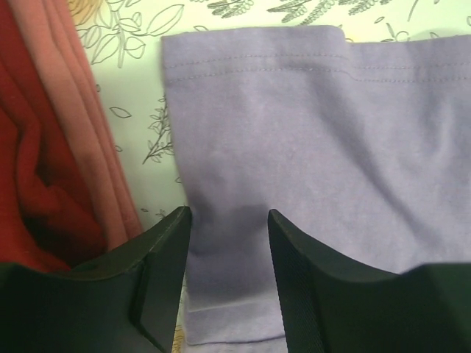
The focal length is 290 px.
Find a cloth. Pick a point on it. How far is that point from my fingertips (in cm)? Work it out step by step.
Where the fingertips would meet: pixel (227, 214), depth: about 14.9 cm
Cloth: pixel (45, 21), depth: about 11.1 cm
Forward = object depth - fingertip depth = 11.1 - 14.9 = -3.8 cm
Right of the fingertips: about -7.0 cm
Down from the fingertips: about -7.9 cm
Distance = sqrt(forward^2 + right^2 + down^2) = sqrt((-3.8)^2 + (-7.0)^2 + (-7.9)^2) = 11.2 cm
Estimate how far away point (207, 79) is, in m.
0.139
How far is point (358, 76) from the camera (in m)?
0.144
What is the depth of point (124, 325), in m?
0.062
